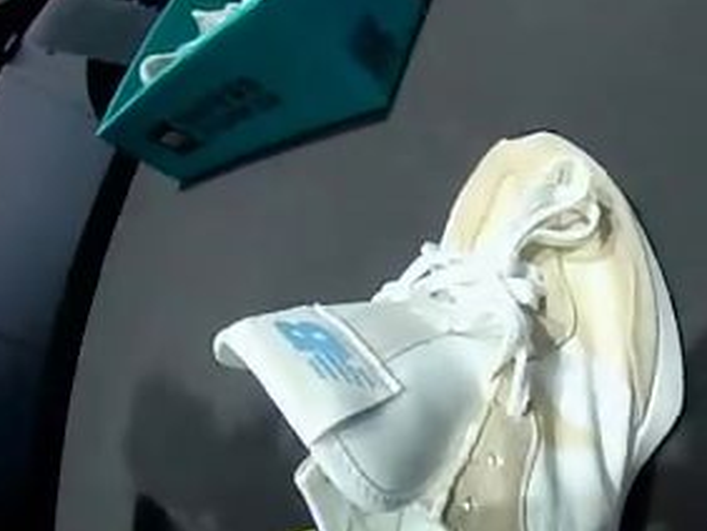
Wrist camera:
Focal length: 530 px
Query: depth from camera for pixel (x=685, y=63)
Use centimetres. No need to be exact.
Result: About 25 centimetres.
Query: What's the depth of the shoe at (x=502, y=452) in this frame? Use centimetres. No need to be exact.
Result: About 14 centimetres.
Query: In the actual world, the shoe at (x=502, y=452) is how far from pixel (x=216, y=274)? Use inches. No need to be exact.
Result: About 16 inches.
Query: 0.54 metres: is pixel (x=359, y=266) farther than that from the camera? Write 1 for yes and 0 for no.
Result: 0
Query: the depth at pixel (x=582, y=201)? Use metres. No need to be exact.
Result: About 0.19 metres.
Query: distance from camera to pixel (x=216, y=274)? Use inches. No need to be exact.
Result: About 20 inches.
